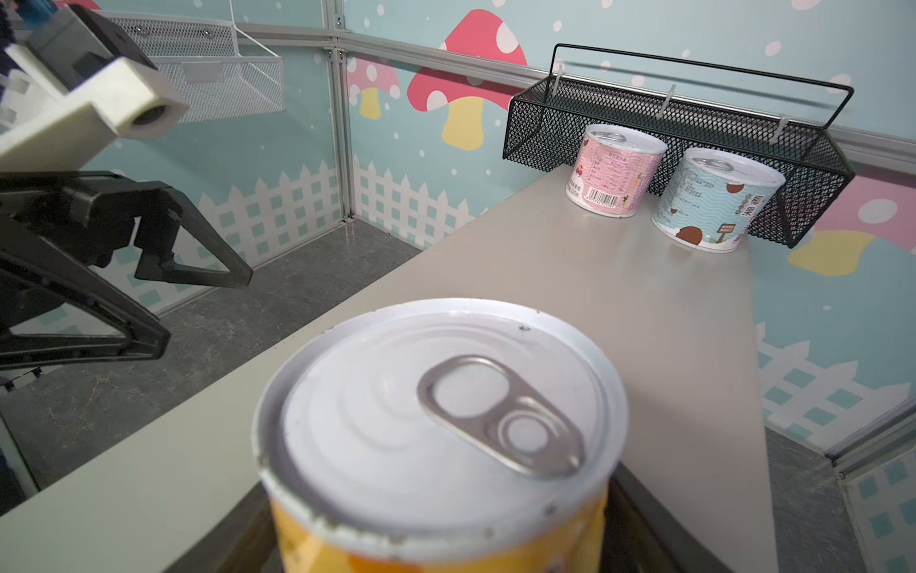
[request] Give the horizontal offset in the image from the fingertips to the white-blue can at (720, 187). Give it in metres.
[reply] Probably 0.22 m to the right.
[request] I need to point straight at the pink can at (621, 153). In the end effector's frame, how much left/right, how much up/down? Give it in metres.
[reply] The gripper should go 0.16 m to the right and 0.05 m up.
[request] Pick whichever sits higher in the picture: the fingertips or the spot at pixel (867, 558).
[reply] In the picture, the fingertips appear higher than the spot at pixel (867, 558).
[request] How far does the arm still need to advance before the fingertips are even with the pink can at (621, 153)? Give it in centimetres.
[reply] The pink can at (621, 153): 24 cm.
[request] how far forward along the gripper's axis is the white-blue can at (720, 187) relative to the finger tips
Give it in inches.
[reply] Close to 8 in.
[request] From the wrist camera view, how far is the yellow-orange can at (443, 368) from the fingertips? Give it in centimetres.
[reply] My estimate: 3 cm.
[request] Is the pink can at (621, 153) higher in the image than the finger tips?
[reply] Yes.
